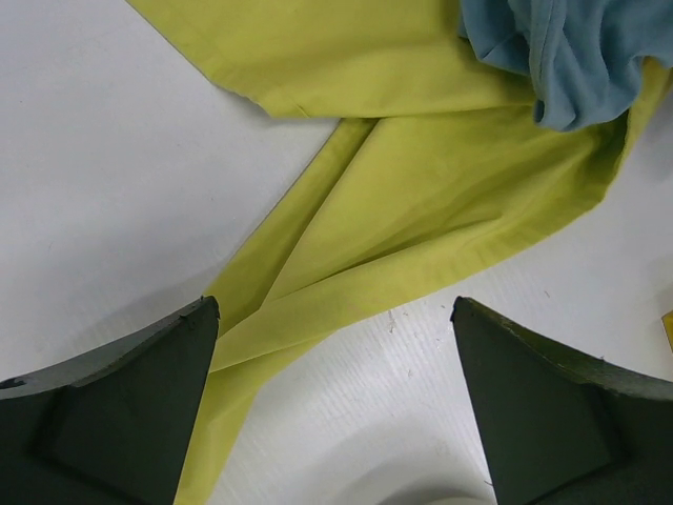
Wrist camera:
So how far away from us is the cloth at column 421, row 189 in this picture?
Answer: The camera is 0.257 metres from the cloth at column 421, row 189.
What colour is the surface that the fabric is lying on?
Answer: White or pale grey
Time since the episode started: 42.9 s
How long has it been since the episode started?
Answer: It has been 42.9 seconds since the episode started.
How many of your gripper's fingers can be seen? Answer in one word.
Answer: Two
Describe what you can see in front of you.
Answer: A long piece of yellow-green fabric lies folded and twisted across a white surface, with a crumpled blue-grey fabric at the top right. My dark gripper fingers reach in from the lower left and lower right. Part of a small yellow object shows at the right edge, and something pale and rounded is just visible at the bottom.
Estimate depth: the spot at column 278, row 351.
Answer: Estimated at 0.227 metres.
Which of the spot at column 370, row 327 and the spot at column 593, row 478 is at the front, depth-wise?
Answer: It looks like the spot at column 593, row 478 is nearer.
